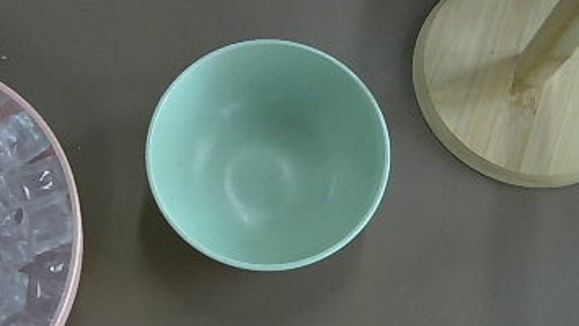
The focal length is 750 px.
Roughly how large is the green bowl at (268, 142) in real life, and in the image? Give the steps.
Physical size ~ 13.3 cm
Edge pixels: (147, 154), (388, 154)
Size in the image = 388 - 147 = 241 px
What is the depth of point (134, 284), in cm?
45.1
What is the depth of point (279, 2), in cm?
50.4
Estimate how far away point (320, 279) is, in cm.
45.1
